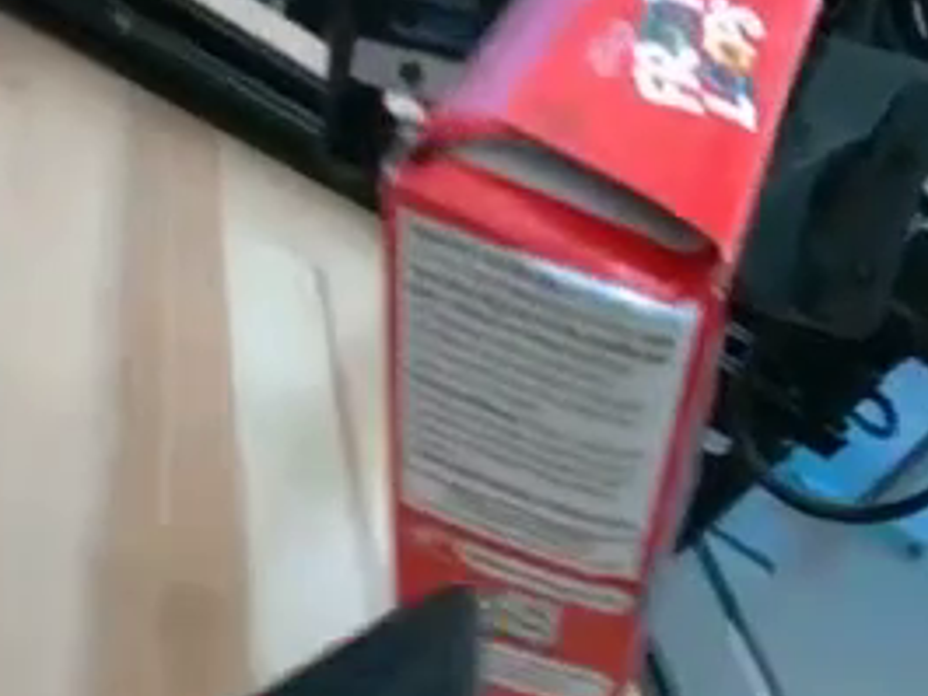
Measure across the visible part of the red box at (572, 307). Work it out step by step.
Actual size ≈ 4.1 cm
Endpoints: (391, 259), (719, 347)
Size in the image = √((719 − 391)² + (347 − 259)²) = 340 px
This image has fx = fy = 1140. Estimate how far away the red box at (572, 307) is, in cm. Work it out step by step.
Depth = focal length × actual size / size in the image = 1140 × 4.1 / 340 = 13.7 cm
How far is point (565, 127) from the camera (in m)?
0.13
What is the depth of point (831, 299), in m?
0.25
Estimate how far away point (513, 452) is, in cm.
15.3
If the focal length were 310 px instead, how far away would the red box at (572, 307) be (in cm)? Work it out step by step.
Depth = focal length × actual size / size in the image = 310 × 4.1 / 340 = 3.7 cm
